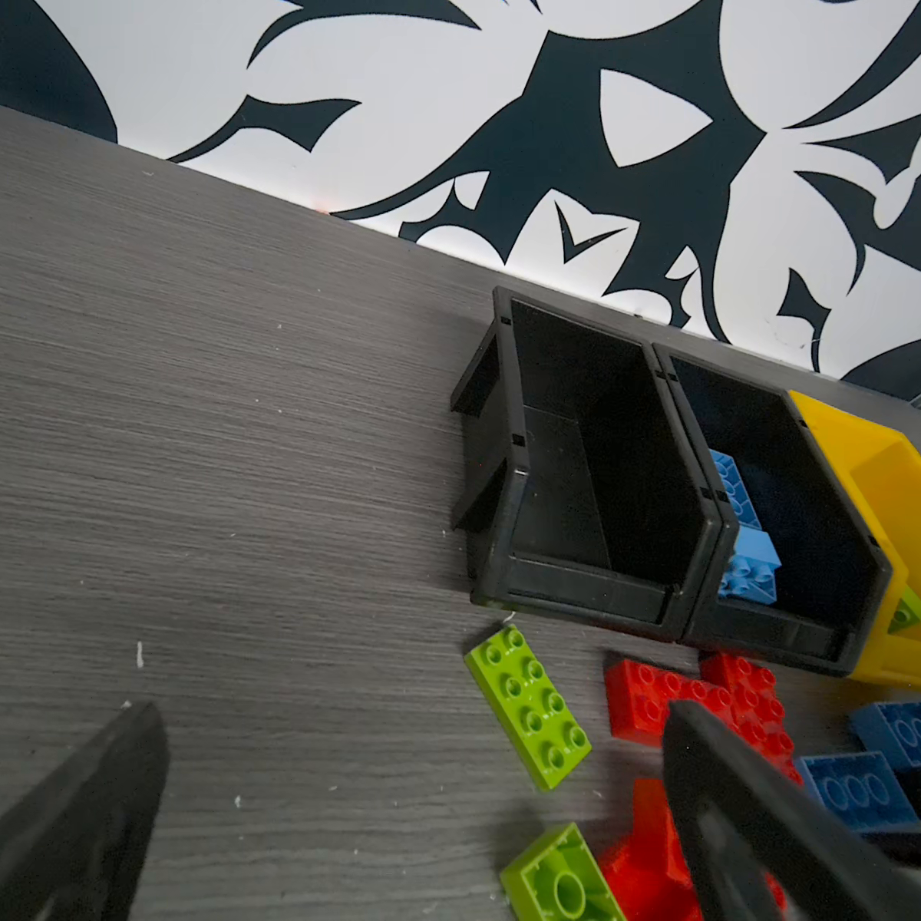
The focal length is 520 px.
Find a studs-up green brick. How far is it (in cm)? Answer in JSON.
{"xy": [545, 734], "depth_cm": 24.2}
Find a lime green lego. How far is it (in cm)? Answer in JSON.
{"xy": [555, 884], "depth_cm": 19.6}
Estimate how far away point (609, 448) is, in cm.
36.0
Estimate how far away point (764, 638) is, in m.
0.286
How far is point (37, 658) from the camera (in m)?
0.202
